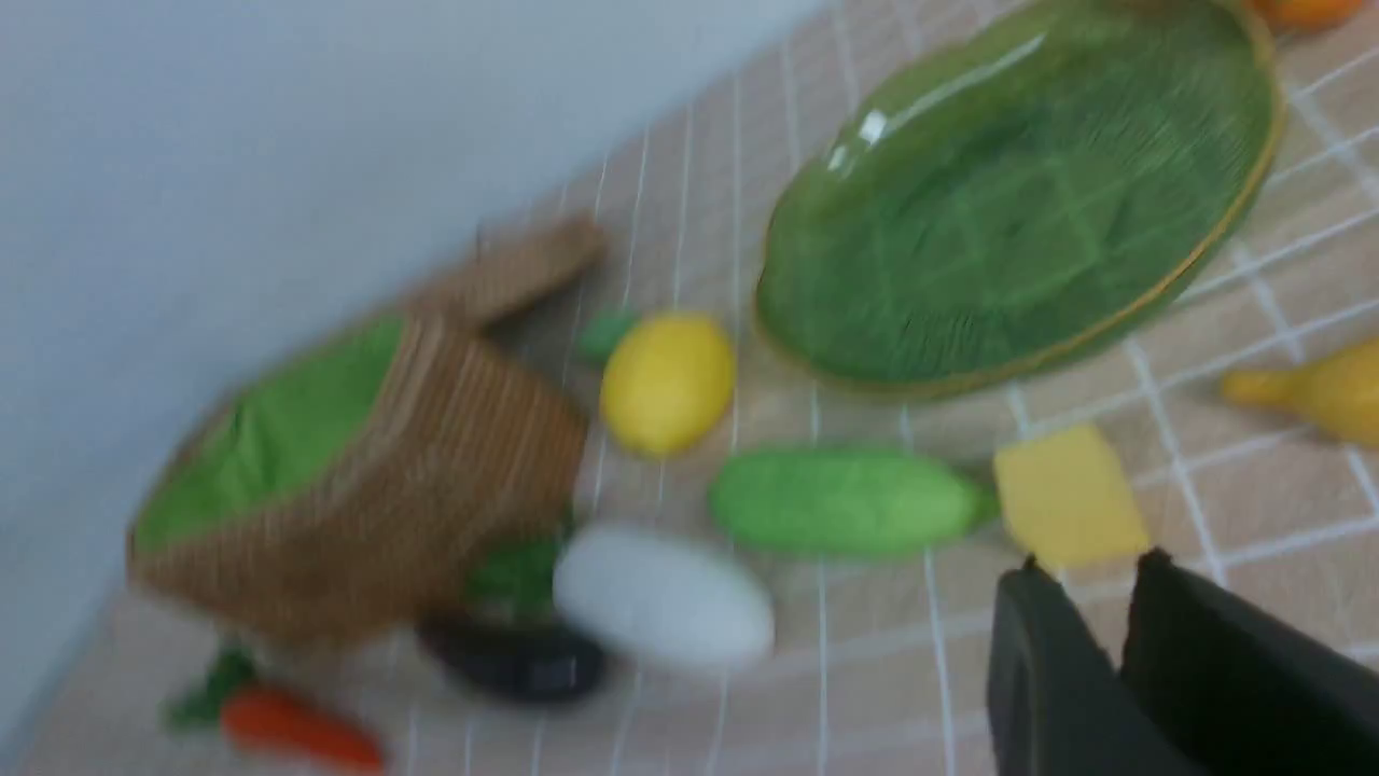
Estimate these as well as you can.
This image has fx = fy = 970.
How wide is the yellow cube from the gripper's point of view? Roughly is fine.
Somewhere near 4cm.
What's the camera depth reading for the yellow cube? Roughly is fine.
Estimated at 33cm.
